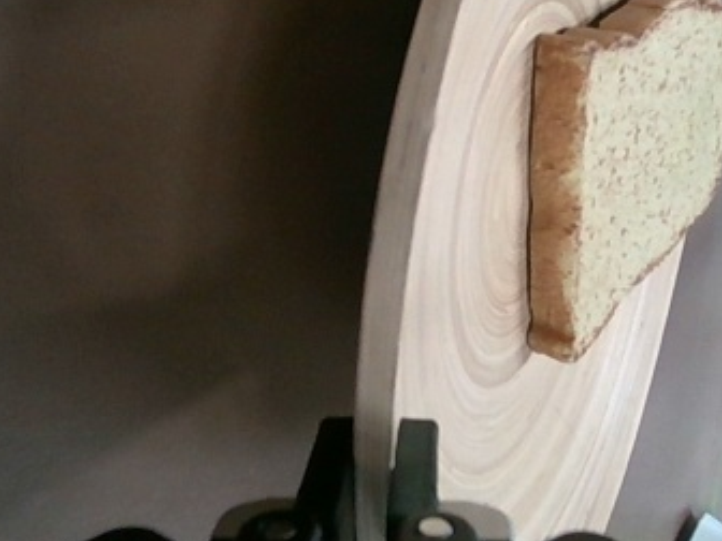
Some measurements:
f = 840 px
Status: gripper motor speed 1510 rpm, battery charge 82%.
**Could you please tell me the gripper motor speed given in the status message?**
1510 rpm

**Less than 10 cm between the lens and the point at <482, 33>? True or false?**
false

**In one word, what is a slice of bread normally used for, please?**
Eating

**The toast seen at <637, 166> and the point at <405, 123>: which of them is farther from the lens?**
Looks like the toast seen at <637, 166>.

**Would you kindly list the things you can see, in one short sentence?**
I can see a slice of bread on a pale wood-grained plate, black gripper fingers, and part of a dark and pale object in the bottom-right corner.

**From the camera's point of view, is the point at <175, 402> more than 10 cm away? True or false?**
true

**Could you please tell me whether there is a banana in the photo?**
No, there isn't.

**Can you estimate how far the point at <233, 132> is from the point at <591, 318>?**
Around 15.2 cm.

